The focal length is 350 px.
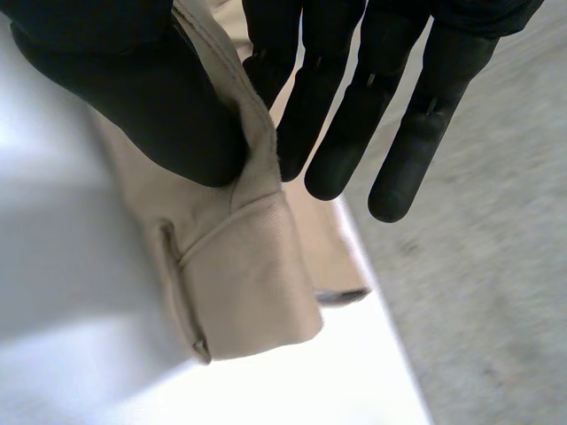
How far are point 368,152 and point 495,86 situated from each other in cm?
20.7

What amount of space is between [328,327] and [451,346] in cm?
28.1

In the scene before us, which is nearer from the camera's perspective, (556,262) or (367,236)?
(556,262)

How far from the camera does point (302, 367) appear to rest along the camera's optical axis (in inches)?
11.22

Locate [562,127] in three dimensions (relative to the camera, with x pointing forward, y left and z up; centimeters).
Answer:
(47.3, -38.6, 11.2)

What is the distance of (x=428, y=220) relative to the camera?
548mm

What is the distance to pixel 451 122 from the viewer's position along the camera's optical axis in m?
0.539

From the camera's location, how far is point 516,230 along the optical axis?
491mm

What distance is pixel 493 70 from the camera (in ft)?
1.693

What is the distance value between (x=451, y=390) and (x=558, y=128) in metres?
0.405

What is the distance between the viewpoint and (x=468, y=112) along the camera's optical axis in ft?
1.735

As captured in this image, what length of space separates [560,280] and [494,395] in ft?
0.613

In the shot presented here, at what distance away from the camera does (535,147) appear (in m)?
0.486

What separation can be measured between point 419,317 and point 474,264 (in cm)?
11.7

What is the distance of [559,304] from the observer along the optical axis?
465 mm

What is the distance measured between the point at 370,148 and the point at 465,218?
0.187 metres

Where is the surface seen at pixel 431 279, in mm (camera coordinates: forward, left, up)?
(541, -236, -109)

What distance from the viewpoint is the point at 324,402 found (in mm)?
291

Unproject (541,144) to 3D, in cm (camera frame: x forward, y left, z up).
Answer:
(48.3, -36.5, 9.1)
